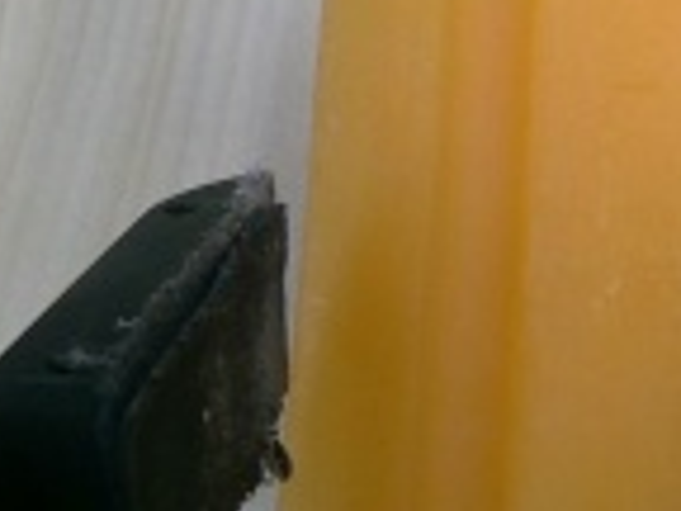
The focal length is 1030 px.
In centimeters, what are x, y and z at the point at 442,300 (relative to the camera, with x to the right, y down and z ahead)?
(1.1, 0.5, 11.4)

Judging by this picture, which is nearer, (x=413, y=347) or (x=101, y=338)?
(x=101, y=338)

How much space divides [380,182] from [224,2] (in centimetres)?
11.5

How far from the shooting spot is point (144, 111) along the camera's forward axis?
22.1 cm

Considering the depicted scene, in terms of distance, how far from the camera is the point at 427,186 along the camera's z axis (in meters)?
0.12

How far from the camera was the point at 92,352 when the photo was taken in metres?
0.07

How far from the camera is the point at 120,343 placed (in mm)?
73

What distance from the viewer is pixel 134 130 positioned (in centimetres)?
22.1

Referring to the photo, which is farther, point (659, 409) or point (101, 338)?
point (659, 409)

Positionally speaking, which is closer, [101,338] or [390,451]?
[101,338]

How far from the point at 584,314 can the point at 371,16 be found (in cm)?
4.2

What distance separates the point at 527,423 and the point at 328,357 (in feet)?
0.07

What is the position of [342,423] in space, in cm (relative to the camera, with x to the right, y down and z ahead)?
(0.1, 1.8, 11.6)

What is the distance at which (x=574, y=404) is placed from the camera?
0.11m

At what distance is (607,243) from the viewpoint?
10.9cm

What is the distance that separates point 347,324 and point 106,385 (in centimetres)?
4.9

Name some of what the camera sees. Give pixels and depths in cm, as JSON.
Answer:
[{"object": "orange ridged block", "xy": [621, 248], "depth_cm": 10.9}]

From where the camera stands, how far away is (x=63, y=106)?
8.89 inches
